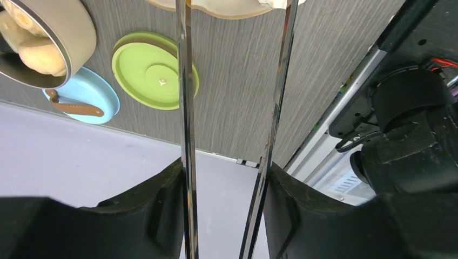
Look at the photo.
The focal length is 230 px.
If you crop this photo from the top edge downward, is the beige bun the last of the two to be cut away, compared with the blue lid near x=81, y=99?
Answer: no
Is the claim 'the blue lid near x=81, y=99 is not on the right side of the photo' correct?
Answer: yes
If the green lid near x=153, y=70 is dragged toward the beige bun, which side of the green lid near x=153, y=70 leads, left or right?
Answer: left
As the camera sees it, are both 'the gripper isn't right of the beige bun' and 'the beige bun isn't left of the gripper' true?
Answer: no
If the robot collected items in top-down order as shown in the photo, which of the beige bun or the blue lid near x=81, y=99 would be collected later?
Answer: the blue lid
